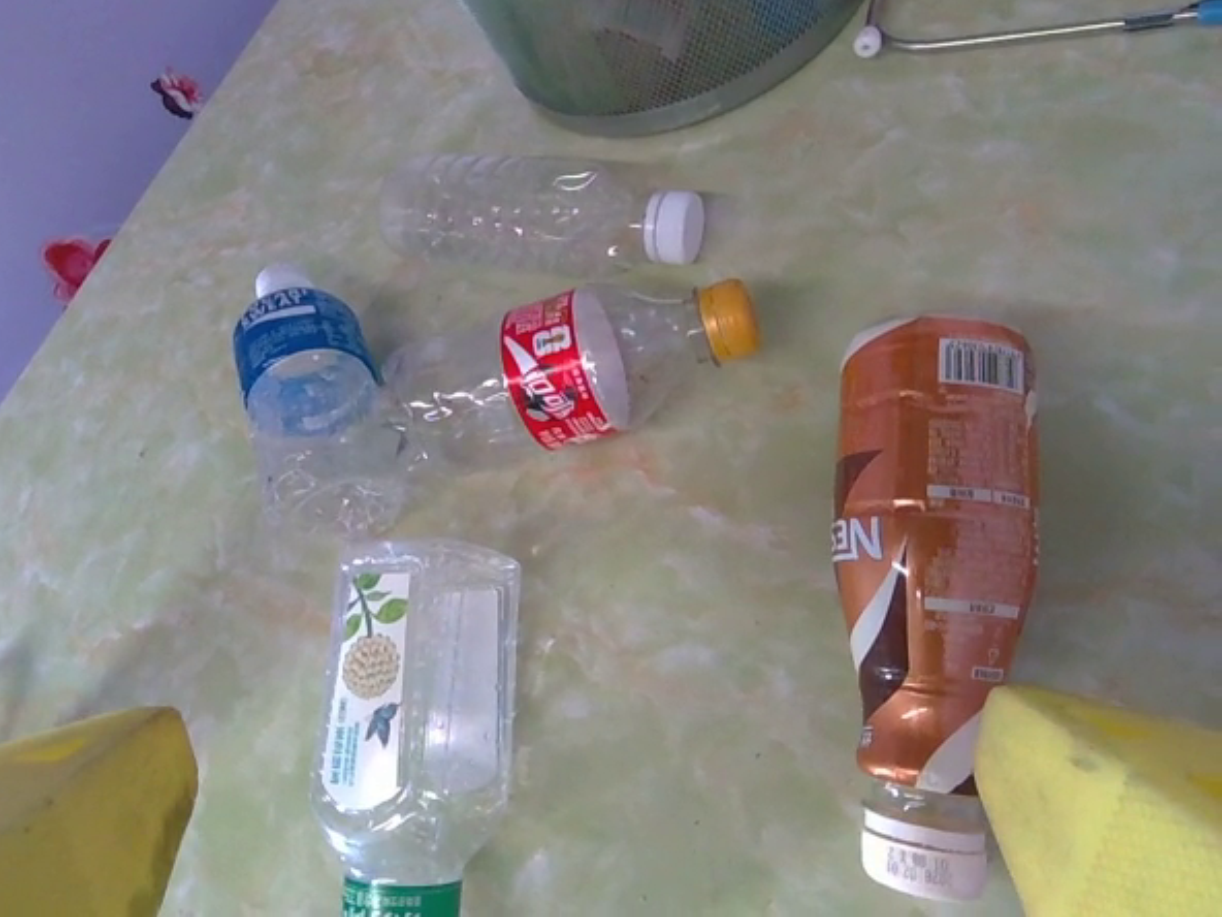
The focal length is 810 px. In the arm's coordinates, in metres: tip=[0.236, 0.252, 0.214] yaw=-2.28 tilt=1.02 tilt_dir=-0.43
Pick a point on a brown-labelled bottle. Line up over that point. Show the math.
Brown-labelled bottle: at (934, 525)
Going straight down, the gripper lands at: (848, 829)
Gap right in the picture ≈ 0.044 m
Gap up in the picture ≈ 0.071 m
Picture right, in the arm's axes = (cos(yaw), sin(yaw)) = (cos(-2.28), sin(-2.28)) = (-0.651, -0.759)
Picture up, in the arm's axes = (-sin(yaw), cos(yaw)) = (0.759, -0.651)
Move = gap right × picture right + gap up × picture up = 0.044 × (-0.651, -0.759) + 0.071 × (0.759, -0.651) = (0.025, -0.080) m
New position = tip + move = (0.236, 0.252) + (0.025, -0.080) = (0.261, 0.172) m
Length of the move = √(0.025² + (-0.080)²) = 0.084 m
Lined up before moving (within 0.02 m)? 0.084 ≥ 0.02, so no
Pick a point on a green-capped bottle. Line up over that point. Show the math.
Green-capped bottle: at (407, 701)
Going straight down, the gripper lands at: (848, 829)
Gap right in the picture ≈ -0.125 m
Gap up in the picture ≈ 0.041 m
Picture right, in the arm's axes = (cos(yaw), sin(yaw)) = (cos(-2.28), sin(-2.28)) = (-0.651, -0.759)
Picture up, in the arm's axes = (-sin(yaw), cos(yaw)) = (0.759, -0.651)
Move = gap right × picture right + gap up × picture up = -0.125 × (-0.651, -0.759) + 0.041 × (0.759, -0.651) = (0.112, 0.068) m
New position = tip + move = (0.236, 0.252) + (0.112, 0.068) = (0.348, 0.320) m
Length of the move = √(0.112² + 0.068²) = 0.131 m
Lined up before moving (within 0.02 m)? 0.131 ≥ 0.02, so no
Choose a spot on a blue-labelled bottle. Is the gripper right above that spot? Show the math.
Blue-labelled bottle: at (304, 370)
Going straight down, the gripper lands at: (848, 829)
Gap right in the picture ≈ -0.198 m
Gap up in the picture ≈ 0.196 m
Picture right, in the arm's axes = (cos(yaw), sin(yaw)) = (cos(-2.28), sin(-2.28)) = (-0.651, -0.759)
Picture up, in the arm's axes = (-sin(yaw), cos(yaw)) = (0.759, -0.651)
Move = gap right × picture right + gap up × picture up = -0.198 × (-0.651, -0.759) + 0.196 × (0.759, -0.651) = (0.278, 0.023) m
New position = tip + move = (0.236, 0.252) + (0.278, 0.023) = (0.514, 0.275) m
Length of the move = √(0.278² + 0.023²) = 0.279 m
Lined up (within 0.02 m)? 0.279 ≥ 0.02, so no
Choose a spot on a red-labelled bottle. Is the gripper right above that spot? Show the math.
Red-labelled bottle: at (562, 364)
Going straight down, the gripper lands at: (848, 829)
Gap right in the picture ≈ -0.067 m
Gap up in the picture ≈ 0.158 m
Picture right, in the arm's axes = (cos(yaw), sin(yaw)) = (cos(-2.28), sin(-2.28)) = (-0.651, -0.759)
Picture up, in the arm's axes = (-sin(yaw), cos(yaw)) = (0.759, -0.651)
Move = gap right × picture right + gap up × picture up = -0.067 × (-0.651, -0.759) + 0.158 × (0.759, -0.651) = (0.164, -0.052) m
New position = tip + move = (0.236, 0.252) + (0.164, -0.052) = (0.400, 0.200) m
Length of the move = √(0.164² + (-0.052)²) = 0.172 m
Lined up (within 0.02 m)? 0.172 ≥ 0.02, so no
